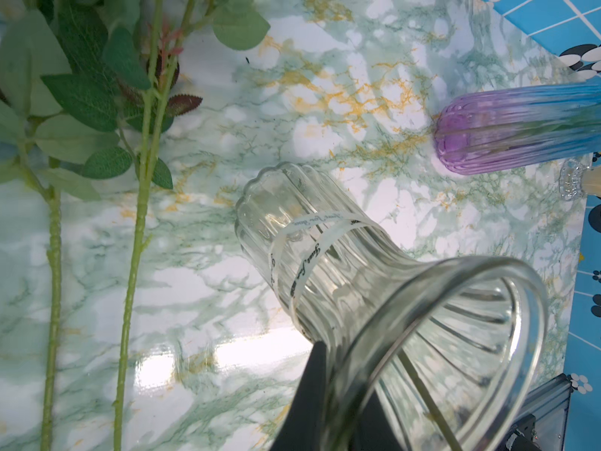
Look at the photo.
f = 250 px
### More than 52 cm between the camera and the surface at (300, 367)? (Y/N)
N

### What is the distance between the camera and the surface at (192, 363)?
26.6 cm

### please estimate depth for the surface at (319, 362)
8.2 cm

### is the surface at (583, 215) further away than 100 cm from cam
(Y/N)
N

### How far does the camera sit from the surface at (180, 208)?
24.3 cm

